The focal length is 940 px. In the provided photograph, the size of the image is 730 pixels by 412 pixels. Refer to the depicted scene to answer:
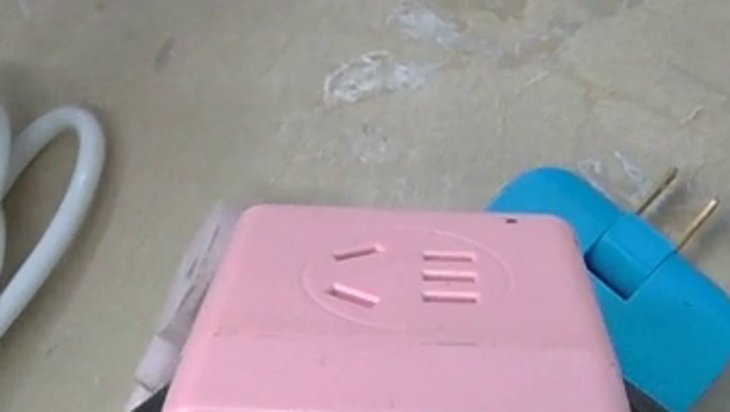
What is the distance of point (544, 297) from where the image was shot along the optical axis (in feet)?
0.373

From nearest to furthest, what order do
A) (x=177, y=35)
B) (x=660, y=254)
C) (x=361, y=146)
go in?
(x=660, y=254), (x=361, y=146), (x=177, y=35)

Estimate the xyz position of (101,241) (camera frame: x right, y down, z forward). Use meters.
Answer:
(-0.073, 0.010, 0.264)

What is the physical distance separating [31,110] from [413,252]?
0.638ft

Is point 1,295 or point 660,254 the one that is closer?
point 660,254

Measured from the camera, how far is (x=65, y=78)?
0.933ft

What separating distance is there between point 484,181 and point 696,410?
77mm

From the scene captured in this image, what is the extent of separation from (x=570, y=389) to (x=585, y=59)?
16.0cm

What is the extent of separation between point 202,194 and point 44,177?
0.169 feet

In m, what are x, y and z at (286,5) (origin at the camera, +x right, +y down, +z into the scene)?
(-0.022, -0.057, 0.272)

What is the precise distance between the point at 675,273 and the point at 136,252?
0.470 ft

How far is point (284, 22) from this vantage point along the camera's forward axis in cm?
27.0

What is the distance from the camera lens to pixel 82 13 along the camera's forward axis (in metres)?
0.290

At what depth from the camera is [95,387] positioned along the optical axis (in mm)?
251

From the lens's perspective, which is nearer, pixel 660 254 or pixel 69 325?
pixel 660 254

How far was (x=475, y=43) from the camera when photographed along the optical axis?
25.3cm

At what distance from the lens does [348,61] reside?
261 millimetres

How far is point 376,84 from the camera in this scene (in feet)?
0.842

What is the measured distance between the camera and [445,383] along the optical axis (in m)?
0.098

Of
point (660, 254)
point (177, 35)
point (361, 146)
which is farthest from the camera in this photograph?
point (177, 35)

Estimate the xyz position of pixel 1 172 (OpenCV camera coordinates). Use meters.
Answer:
(-0.099, -0.009, 0.259)
